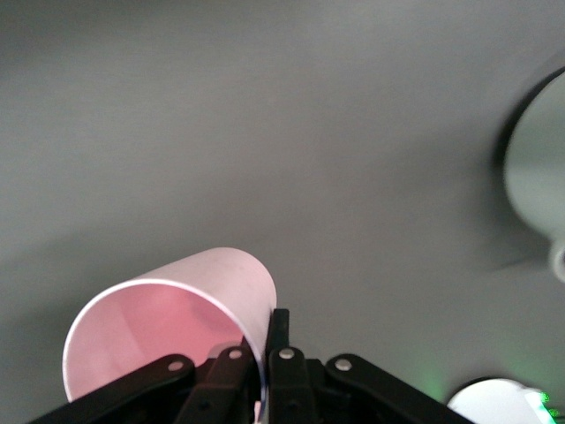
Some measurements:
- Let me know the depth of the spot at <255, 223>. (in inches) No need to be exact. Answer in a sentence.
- From the viewpoint of this photo, the spot at <255, 223> is 19 in away.
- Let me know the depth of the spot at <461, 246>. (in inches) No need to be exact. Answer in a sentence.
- From the viewpoint of this photo, the spot at <461, 246> is 20 in away.
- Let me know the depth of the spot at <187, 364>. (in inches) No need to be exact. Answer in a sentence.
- From the viewpoint of this photo, the spot at <187, 364> is 4 in away.
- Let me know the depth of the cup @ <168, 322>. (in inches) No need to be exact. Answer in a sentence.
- From the viewpoint of this photo, the cup @ <168, 322> is 7 in away.
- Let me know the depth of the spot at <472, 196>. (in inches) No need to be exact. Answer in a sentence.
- From the viewpoint of this photo, the spot at <472, 196> is 18 in away.
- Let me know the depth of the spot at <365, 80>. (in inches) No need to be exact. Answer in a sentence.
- From the viewpoint of this photo, the spot at <365, 80> is 16 in away.
